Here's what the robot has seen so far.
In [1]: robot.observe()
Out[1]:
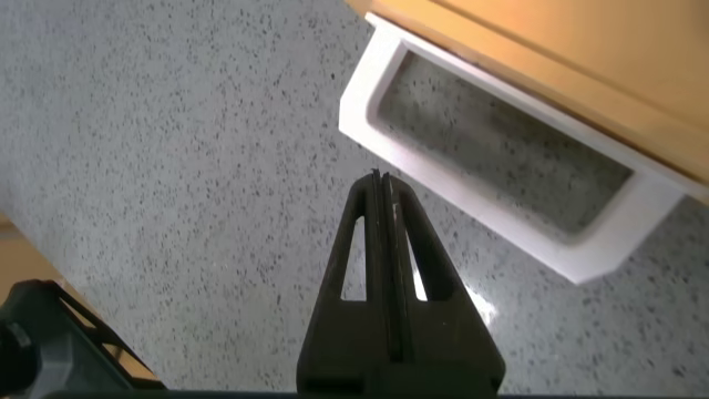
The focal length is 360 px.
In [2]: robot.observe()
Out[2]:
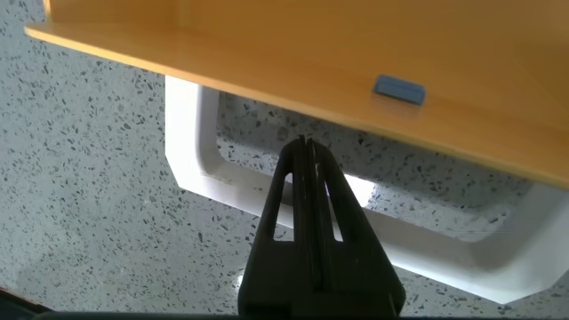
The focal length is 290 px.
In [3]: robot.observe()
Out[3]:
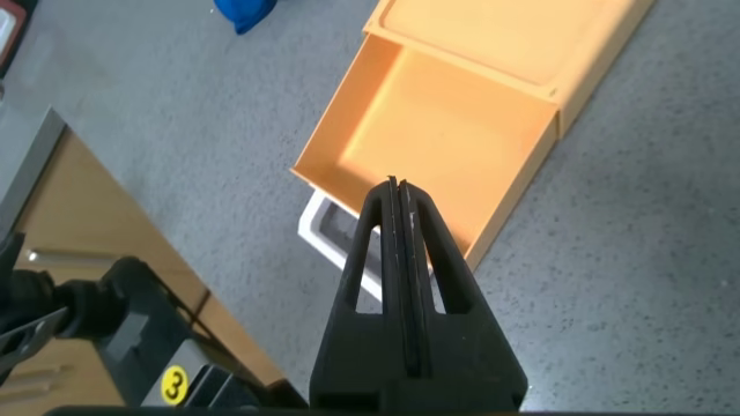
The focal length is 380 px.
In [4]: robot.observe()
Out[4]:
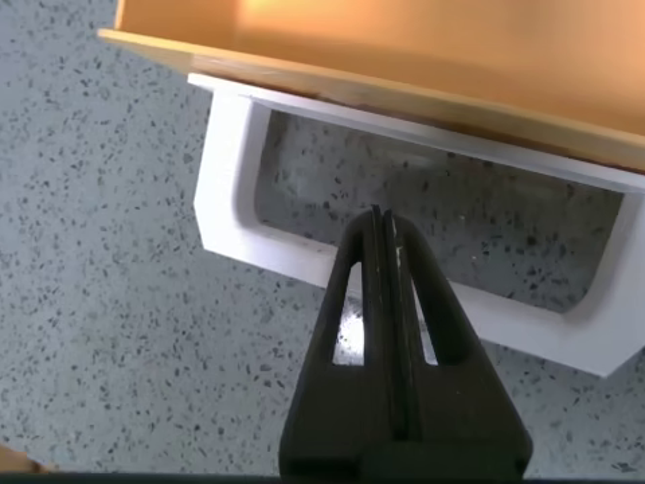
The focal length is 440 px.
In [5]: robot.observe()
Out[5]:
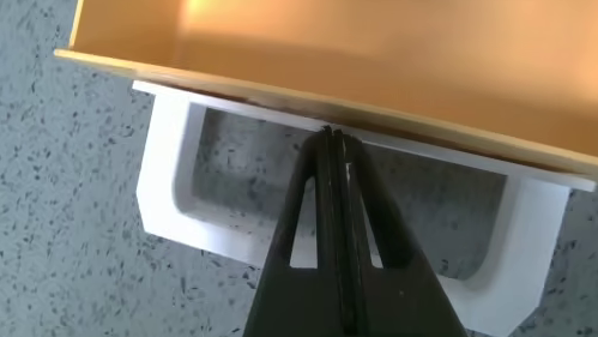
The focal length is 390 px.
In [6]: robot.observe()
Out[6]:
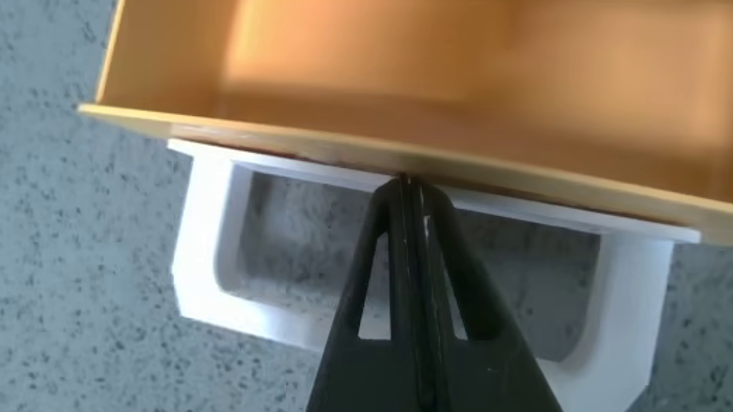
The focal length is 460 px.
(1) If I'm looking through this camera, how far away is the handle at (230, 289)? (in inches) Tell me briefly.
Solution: That's 6.0 inches.
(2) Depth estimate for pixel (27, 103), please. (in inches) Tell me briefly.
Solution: Its depth is about 8.7 inches.
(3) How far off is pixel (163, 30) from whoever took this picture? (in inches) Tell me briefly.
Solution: Roughly 5.8 inches.
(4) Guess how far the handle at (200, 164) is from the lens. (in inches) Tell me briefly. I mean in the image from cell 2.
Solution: About 4.8 inches.
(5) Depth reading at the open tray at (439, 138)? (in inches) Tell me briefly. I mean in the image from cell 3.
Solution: 14.7 inches or so.
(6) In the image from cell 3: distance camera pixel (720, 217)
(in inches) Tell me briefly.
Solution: It's about 10.5 inches away.
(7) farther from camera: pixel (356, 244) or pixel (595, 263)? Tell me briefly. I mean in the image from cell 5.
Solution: I think pixel (595, 263).
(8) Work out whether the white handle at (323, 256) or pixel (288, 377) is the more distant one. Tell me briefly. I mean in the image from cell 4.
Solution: Pixel (288, 377) is deeper.
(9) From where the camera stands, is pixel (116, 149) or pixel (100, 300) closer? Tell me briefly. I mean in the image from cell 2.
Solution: It looks like pixel (116, 149) is nearer.
